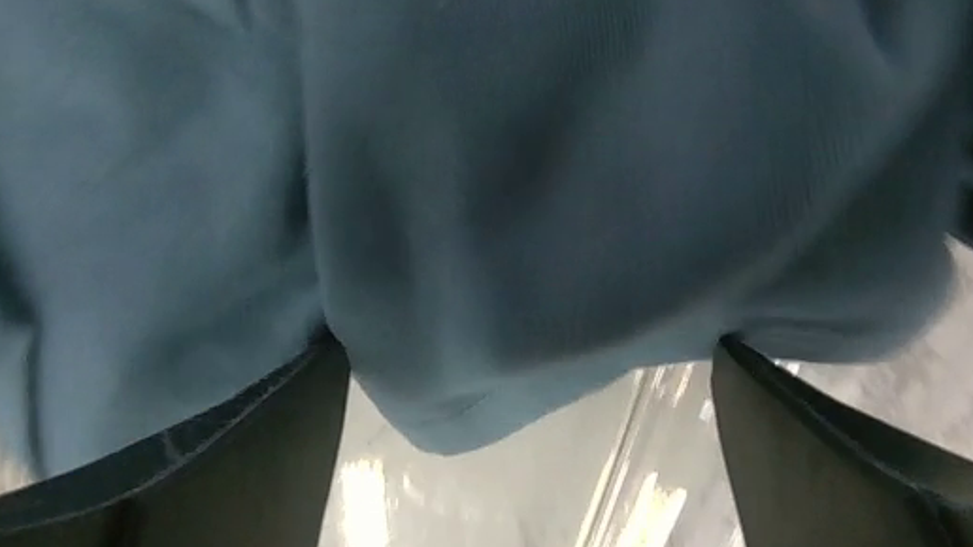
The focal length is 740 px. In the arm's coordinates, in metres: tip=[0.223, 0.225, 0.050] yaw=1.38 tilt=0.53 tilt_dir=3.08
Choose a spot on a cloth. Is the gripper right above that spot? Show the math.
Cloth: at (530, 97)
Where the gripper would land: (528, 361)
Error right in the image: about 0.001 m
Error up in the image: about 0.053 m
Image right, in the arm's axes = (cos(yaw), sin(yaw)) = (cos(1.38), sin(1.38)) = (0.190, 0.982)
Image up, in the arm's axes = (-sin(yaw), cos(yaw)) = (-0.982, 0.190)
Move = error right * image right + error up * image up = 0.001 * (0.190, 0.982) + 0.053 * (-0.982, 0.190) = (-0.052, 0.011) m
New position = tip + move = (0.223, 0.225) + (-0.052, 0.011) = (0.171, 0.236) m
Length of the move = sqrt((-0.052)^2 + 0.011^2) = 0.053 m
Lined up (within 0.02 m)? 0.053 >= 0.02, so no
